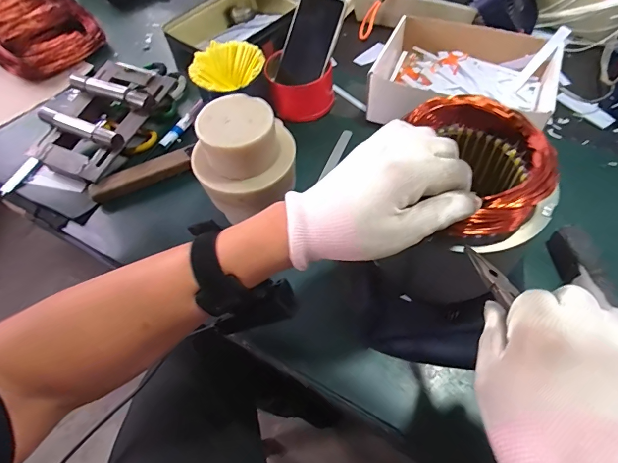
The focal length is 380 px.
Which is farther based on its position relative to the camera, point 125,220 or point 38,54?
point 38,54

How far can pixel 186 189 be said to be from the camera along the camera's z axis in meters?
0.566

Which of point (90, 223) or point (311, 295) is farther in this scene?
point (90, 223)

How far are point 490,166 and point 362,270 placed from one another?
0.168m

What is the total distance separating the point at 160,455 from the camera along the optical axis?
46.6 cm

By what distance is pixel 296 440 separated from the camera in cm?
103.8

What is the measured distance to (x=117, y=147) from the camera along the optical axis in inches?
21.49

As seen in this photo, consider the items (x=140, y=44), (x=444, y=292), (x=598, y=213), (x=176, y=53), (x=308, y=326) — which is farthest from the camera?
(x=140, y=44)

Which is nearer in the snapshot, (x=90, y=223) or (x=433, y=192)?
(x=433, y=192)

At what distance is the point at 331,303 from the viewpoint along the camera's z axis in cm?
42.3

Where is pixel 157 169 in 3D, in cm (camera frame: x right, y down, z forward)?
(-21.2, -8.7, 54.5)

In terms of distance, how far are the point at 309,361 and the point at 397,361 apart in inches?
3.65

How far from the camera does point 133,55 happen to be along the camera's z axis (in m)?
0.764

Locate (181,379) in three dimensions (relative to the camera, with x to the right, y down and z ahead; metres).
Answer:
(-0.197, 0.230, 0.600)

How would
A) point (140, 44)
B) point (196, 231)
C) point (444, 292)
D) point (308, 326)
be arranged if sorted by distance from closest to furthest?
point (196, 231), point (444, 292), point (308, 326), point (140, 44)

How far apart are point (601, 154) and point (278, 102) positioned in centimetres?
47.5

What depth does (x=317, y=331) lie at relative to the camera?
41.5 cm

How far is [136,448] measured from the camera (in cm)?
47.8

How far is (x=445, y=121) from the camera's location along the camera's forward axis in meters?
0.354

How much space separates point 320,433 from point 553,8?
1101 mm

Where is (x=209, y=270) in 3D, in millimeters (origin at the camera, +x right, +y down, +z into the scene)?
(-74, 29, 287)

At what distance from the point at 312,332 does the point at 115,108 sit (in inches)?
18.77

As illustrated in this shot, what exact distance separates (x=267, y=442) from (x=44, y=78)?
985 millimetres
